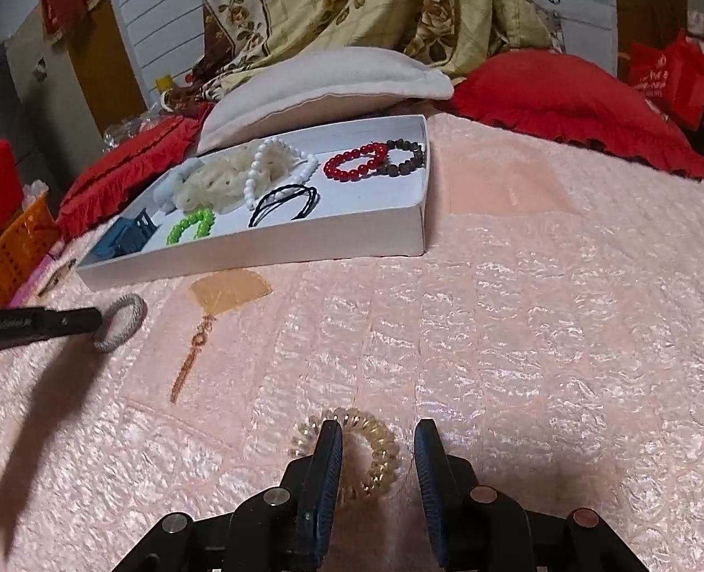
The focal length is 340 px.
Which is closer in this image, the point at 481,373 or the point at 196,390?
the point at 481,373

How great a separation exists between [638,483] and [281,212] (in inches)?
11.47

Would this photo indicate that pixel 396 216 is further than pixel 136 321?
No

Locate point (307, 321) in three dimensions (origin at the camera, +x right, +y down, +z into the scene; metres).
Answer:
(-0.023, 0.018, 0.178)

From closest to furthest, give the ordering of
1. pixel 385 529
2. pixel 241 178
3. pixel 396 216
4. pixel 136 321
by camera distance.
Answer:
pixel 385 529
pixel 396 216
pixel 136 321
pixel 241 178

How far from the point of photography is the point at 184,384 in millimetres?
164

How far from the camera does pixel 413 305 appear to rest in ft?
0.561

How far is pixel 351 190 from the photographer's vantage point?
0.281 m

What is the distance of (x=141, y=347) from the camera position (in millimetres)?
196

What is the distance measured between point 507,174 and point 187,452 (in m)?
0.296

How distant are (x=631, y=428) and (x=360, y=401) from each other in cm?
11.9

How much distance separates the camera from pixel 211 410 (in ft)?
0.486

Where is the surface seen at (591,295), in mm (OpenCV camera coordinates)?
(127, 0, 151)

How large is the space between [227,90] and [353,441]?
3.229ft

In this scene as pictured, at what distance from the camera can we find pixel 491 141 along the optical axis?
0.310 m

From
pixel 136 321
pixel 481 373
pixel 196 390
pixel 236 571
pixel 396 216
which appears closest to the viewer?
pixel 236 571

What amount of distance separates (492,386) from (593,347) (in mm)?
57

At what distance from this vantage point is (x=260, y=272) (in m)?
0.221

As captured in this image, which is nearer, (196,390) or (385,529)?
(385,529)

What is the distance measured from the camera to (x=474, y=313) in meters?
0.158

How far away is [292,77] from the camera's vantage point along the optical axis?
1.384 feet

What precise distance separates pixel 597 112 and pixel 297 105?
0.378 metres

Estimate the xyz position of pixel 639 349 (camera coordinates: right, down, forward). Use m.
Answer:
(0.139, 0.024, 0.119)
